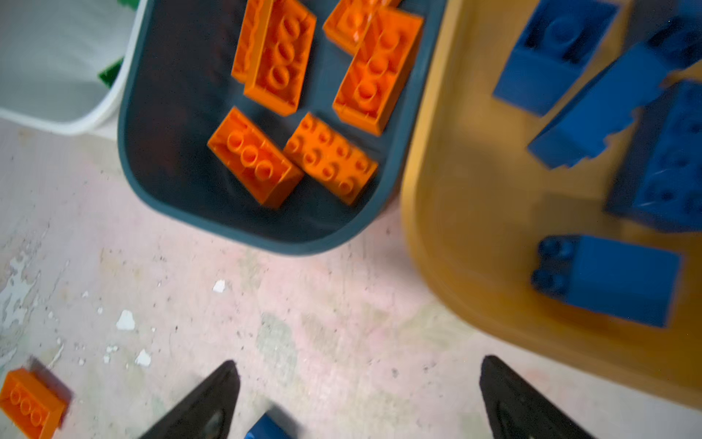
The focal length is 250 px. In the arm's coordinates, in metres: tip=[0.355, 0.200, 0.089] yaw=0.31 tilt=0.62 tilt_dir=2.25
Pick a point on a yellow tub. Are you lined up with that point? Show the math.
Yellow tub: pixel (483, 202)
Where the gripper would land if lowered vertically: (382, 320)
Gap right in the image ≈ 0.065 m
Gap up in the image ≈ 0.072 m
Image right, in the arm's axes = (cos(yaw), sin(yaw)) = (cos(0.31), sin(0.31)) = (0.952, 0.305)
Image up, in the arm's axes = (-sin(yaw), cos(yaw)) = (-0.305, 0.952)
Move = gap right × image right + gap up × image up = 0.065 × (0.952, 0.305) + 0.072 × (-0.305, 0.952) = (0.040, 0.088) m
Target = tip + move = (0.355, 0.200) + (0.040, 0.088) = (0.395, 0.288) m
Distance to move = √(0.040² + 0.088²) = 0.097 m
Lined up (within 0.02 m)? 0.097 ≥ 0.02, so no
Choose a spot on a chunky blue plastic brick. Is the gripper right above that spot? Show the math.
Chunky blue plastic brick: pixel (612, 278)
Where the gripper would land if lowered vertically: (382, 320)
Gap right in the image ≈ 0.110 m
Gap up in the image ≈ 0.031 m
Image right, in the arm's axes = (cos(yaw), sin(yaw)) = (cos(0.31), sin(0.31)) = (0.952, 0.305)
Image up, in the arm's axes = (-sin(yaw), cos(yaw)) = (-0.305, 0.952)
Move = gap right × image right + gap up × image up = 0.110 × (0.952, 0.305) + 0.031 × (-0.305, 0.952) = (0.095, 0.063) m
Target = tip + move = (0.355, 0.200) + (0.095, 0.063) = (0.450, 0.263) m
Distance to move = √(0.095² + 0.063²) = 0.114 m
Lined up (within 0.02 m)? 0.114 ≥ 0.02, so no
